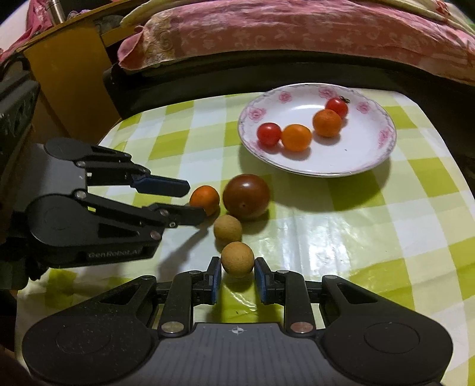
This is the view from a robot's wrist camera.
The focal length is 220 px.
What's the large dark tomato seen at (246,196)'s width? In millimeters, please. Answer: Around 42 mm, I'd say.
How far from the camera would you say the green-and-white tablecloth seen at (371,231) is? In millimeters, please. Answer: Roughly 169 mm from the viewpoint.
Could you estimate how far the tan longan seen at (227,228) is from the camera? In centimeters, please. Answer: 18.4 cm or so.
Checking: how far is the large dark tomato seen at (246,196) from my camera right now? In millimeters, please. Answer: Roughly 181 mm from the viewpoint.
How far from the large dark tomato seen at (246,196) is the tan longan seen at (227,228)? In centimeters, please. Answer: The distance is about 3.1 cm.
